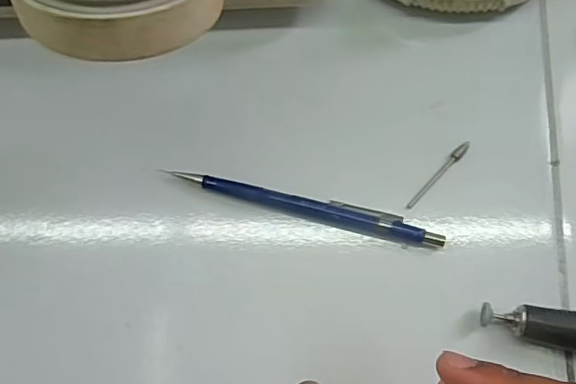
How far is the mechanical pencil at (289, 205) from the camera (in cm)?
25.5
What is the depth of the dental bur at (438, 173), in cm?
26.1
